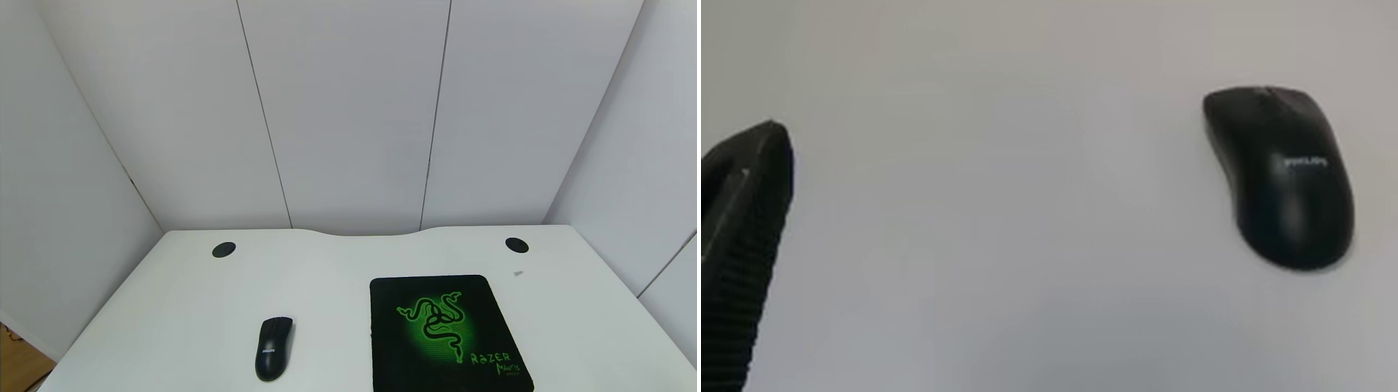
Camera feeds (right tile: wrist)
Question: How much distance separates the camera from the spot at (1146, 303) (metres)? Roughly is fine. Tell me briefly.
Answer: Looking through the camera, the spot at (1146, 303) is about 0.36 m away.

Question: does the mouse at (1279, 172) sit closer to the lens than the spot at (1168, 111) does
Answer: yes

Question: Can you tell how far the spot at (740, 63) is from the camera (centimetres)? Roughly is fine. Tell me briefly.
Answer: Along the camera's viewing axis, the spot at (740, 63) is 46 cm out.

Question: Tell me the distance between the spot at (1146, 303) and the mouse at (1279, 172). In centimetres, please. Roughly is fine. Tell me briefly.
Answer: The distance of the spot at (1146, 303) from the mouse at (1279, 172) is about 9 cm.

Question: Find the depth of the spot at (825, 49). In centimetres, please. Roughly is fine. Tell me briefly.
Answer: The depth of the spot at (825, 49) is 47 cm.

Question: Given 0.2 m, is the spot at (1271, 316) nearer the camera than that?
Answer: no

